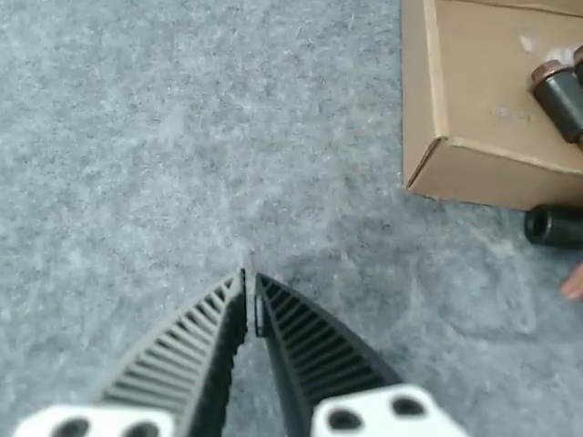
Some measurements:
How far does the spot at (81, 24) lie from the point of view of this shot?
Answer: About 21 centimetres.
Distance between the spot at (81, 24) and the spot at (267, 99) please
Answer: About 10 centimetres.
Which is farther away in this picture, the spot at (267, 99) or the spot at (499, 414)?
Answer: The spot at (267, 99).
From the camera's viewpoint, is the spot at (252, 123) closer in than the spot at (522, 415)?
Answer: No.
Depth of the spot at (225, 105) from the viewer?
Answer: About 19 centimetres.
